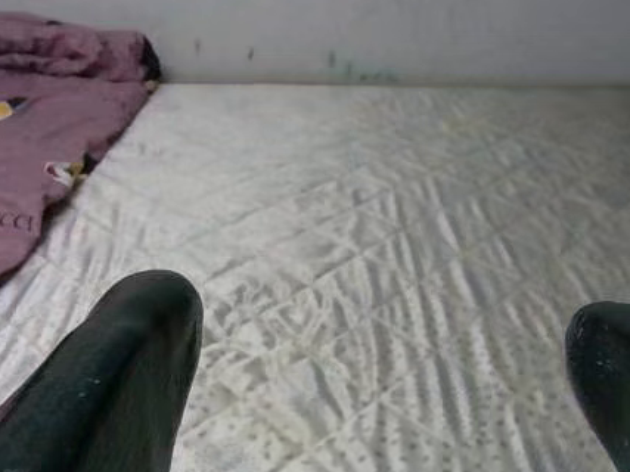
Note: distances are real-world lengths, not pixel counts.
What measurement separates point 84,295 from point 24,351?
0.344 ft

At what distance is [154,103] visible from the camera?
51.47 inches

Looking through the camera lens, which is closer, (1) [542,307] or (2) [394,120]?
(1) [542,307]

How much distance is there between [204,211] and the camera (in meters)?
0.93

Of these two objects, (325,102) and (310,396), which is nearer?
(310,396)

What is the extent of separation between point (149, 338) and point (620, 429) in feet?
0.22

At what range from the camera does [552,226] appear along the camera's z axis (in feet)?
2.90

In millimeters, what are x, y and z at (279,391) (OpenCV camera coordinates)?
(-36, 160, 608)

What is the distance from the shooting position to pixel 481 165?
1062 mm

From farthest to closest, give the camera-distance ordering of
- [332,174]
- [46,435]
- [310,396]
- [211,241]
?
[332,174], [211,241], [310,396], [46,435]

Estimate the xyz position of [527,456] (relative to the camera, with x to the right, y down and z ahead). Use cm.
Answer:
(19.6, 20.4, 53.0)

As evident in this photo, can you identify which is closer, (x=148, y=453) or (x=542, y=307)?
(x=148, y=453)

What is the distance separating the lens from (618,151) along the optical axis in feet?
3.69

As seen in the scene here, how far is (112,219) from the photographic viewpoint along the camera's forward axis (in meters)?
0.91

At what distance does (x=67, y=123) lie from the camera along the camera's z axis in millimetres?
1136

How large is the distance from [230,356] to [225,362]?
11 mm

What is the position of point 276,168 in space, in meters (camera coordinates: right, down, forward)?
(-0.065, -0.113, 1.048)

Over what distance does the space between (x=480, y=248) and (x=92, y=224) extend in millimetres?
559

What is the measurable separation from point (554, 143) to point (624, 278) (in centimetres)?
44.6

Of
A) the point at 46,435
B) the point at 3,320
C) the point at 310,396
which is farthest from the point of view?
the point at 3,320

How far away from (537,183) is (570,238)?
0.17 meters

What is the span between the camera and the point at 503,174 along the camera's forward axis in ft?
3.38

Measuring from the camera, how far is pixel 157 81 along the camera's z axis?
138.4 cm
